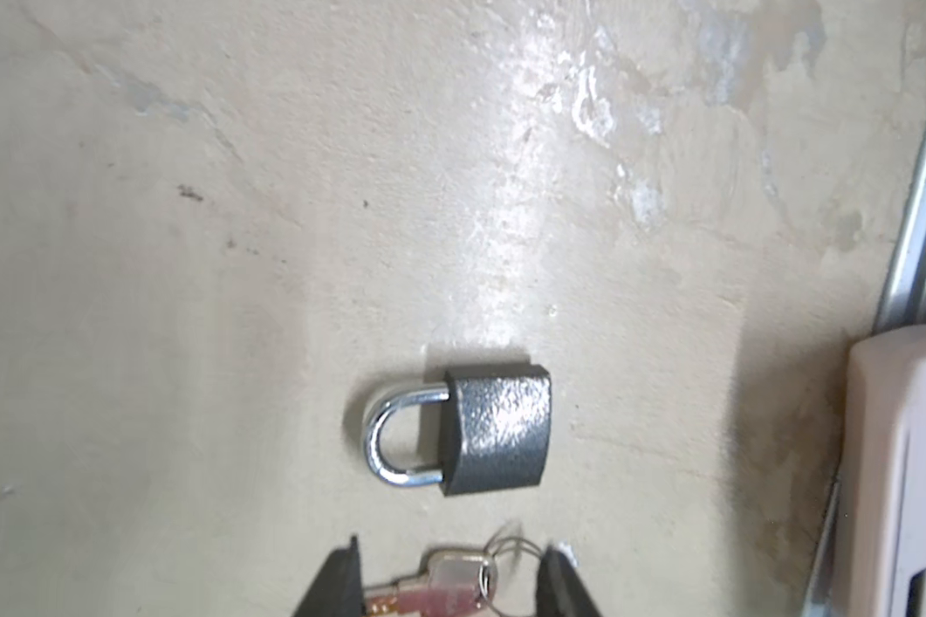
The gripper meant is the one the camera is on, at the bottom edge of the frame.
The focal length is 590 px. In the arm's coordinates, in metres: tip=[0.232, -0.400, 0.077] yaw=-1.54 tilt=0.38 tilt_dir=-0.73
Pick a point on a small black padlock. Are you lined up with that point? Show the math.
Small black padlock: at (493, 429)
Going straight down, the gripper lands at: (384, 417)
Error right in the picture ≈ 0.029 m
Error up in the picture ≈ -0.006 m
Picture right, in the arm's axes = (cos(yaw), sin(yaw)) = (cos(-1.54), sin(-1.54)) = (0.031, -1.000)
Picture up, in the arm's axes = (-sin(yaw), cos(yaw)) = (1.000, 0.031)
Move = error right × picture right + error up × picture up = 0.029 × (0.031, -1.000) + (-0.006) × (1.000, 0.031) = (-0.005, -0.029) m
New position = tip + move = (0.232, -0.400) + (-0.005, -0.029) = (0.227, -0.429) m
Distance to move = √((-0.005)² + (-0.029)²) = 0.029 m
Lined up (within 0.02 m)? 0.029 ≥ 0.02, so no
